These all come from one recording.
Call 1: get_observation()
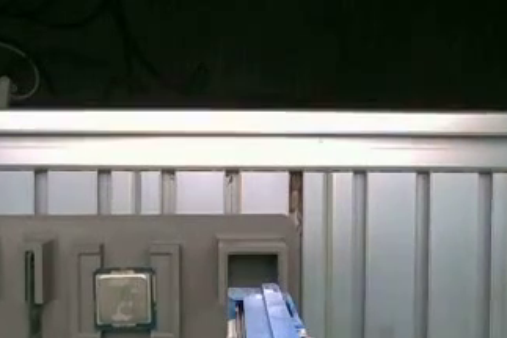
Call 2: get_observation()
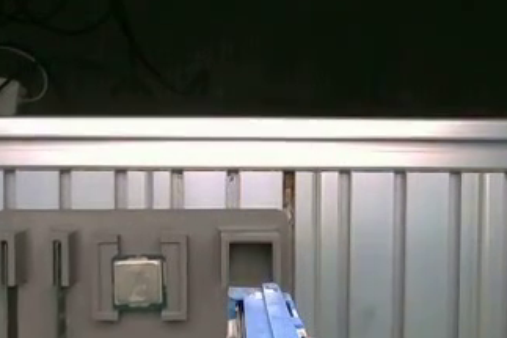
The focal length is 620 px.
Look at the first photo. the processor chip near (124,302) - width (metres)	0.034
